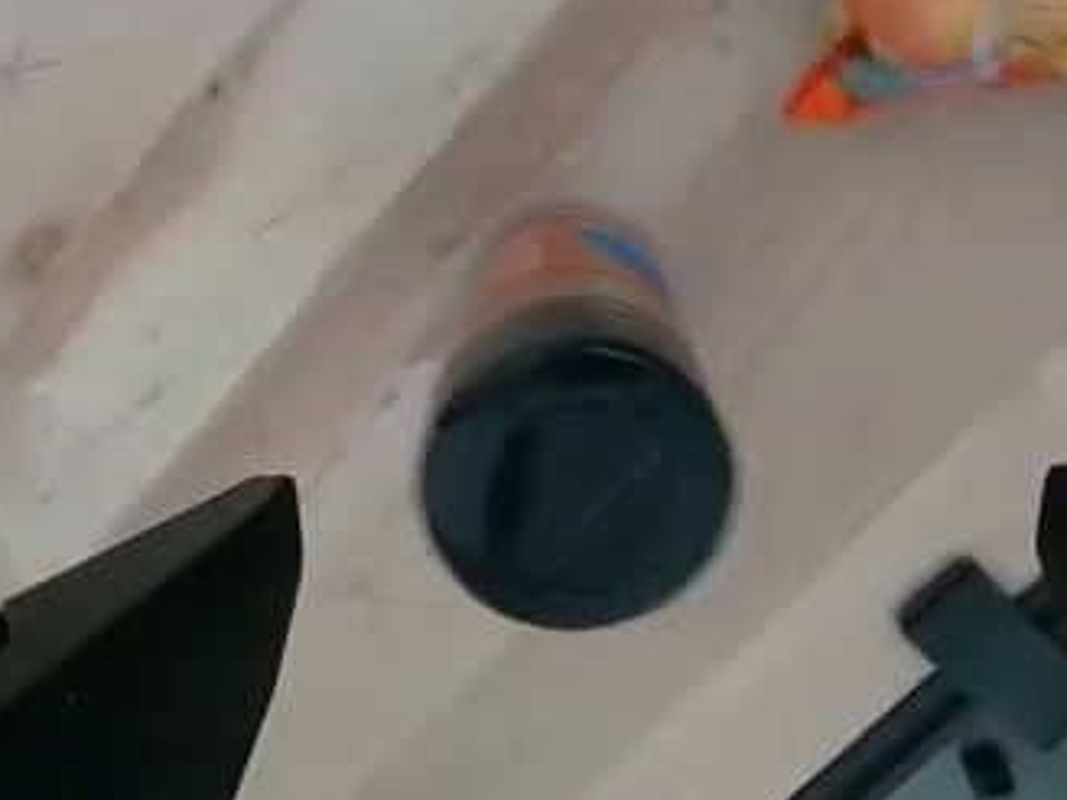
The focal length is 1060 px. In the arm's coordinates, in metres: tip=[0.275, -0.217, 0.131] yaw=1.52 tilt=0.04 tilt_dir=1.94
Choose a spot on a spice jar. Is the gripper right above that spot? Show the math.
Spice jar: pixel (574, 417)
Spot straight below the gripper: (631, 379)
Offset right in the image ~ -0.008 m
Offset up in the image ~ -0.004 m
Image right, in the arm's axes = (cos(yaw), sin(yaw)) = (cos(1.52), sin(1.52)) = (0.051, 0.999)
Image up, in the arm's axes = (-sin(yaw), cos(yaw)) = (-0.999, 0.051)
Move = offset right * image right + offset up * image up = -0.008 * (0.051, 0.999) + (-0.004) * (-0.999, 0.051) = (0.004, -0.008) m
Target = tip + move = (0.275, -0.217) + (0.004, -0.008) = (0.279, -0.225) m
Distance to move = sqrt(0.004**2 + (-0.008)**2) = 0.009 m
Lined up (within 0.02 m)? 0.009 < 0.02, so yes
